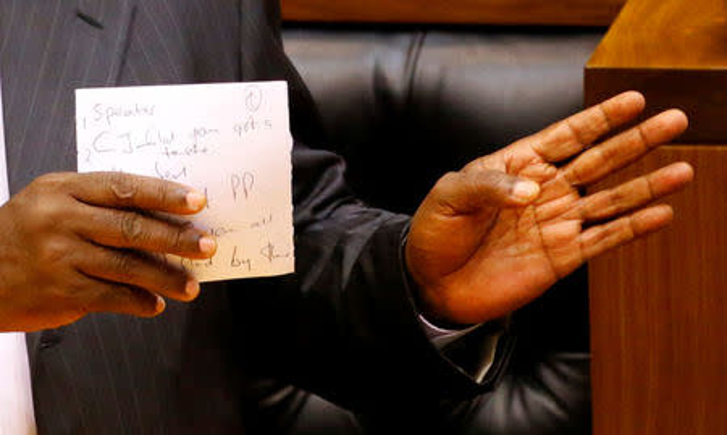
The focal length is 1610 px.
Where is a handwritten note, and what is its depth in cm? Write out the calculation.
Pixel: (205, 162)
Edge pixels: (79, 89), (291, 227)
Size in pixels = √((291 − 79)² + (227 − 89)²) = 253 px
Physical size ≈ 11.5 cm
Distance from the camera = focal length × physical size / size in pixels = 1610 × 11.5 / 253 = 73.2 cm
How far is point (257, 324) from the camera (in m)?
0.934
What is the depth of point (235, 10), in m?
0.923
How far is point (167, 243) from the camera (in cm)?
68.7
